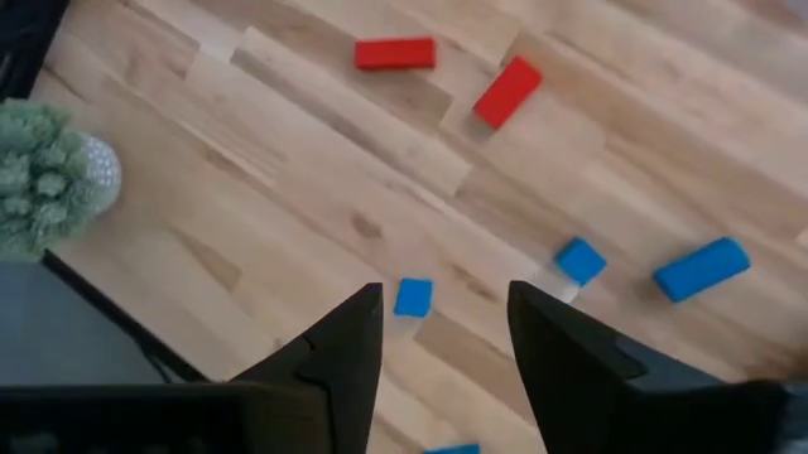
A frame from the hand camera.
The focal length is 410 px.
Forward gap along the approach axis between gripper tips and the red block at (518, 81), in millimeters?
285
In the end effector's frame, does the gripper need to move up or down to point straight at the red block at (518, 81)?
up
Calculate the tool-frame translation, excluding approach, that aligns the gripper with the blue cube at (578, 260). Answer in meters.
right: 0.134 and down: 0.096
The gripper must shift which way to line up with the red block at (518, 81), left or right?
right
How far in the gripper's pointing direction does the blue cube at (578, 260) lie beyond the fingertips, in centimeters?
22.7
